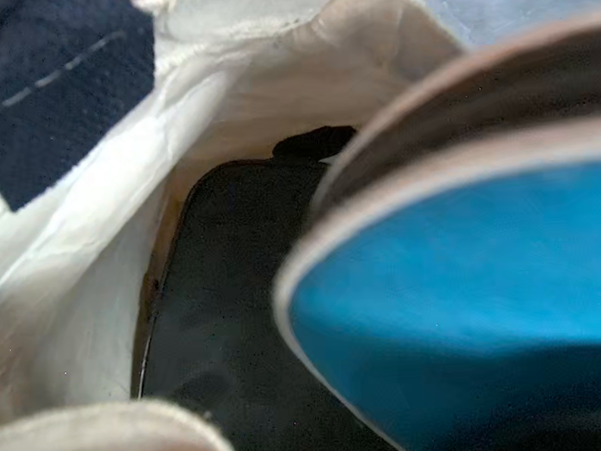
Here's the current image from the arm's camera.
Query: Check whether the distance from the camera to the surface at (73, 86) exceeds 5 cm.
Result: Yes
